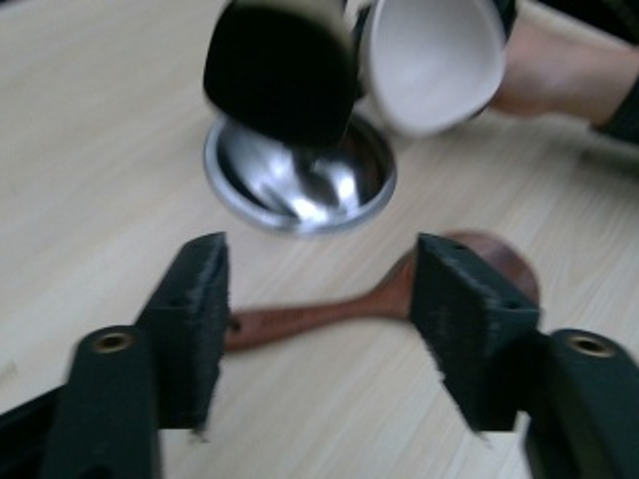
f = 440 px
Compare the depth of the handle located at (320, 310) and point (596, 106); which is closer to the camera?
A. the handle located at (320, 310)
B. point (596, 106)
A
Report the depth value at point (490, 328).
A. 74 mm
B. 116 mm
A
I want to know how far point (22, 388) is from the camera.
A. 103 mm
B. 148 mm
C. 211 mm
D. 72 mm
C
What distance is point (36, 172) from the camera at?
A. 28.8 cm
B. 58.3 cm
A
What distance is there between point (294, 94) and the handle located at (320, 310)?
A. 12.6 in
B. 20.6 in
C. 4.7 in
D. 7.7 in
C
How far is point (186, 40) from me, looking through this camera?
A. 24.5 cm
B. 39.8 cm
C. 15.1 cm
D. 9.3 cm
B
